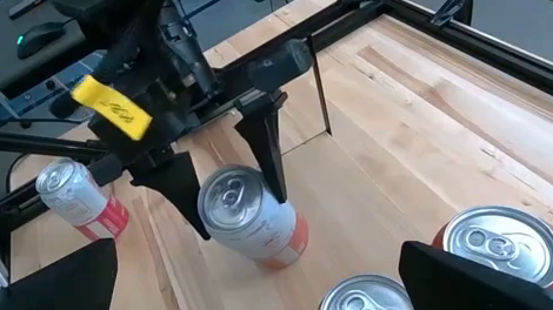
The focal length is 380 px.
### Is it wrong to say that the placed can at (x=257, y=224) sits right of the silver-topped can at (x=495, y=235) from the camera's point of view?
yes

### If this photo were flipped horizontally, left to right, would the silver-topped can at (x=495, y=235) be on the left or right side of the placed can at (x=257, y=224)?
left

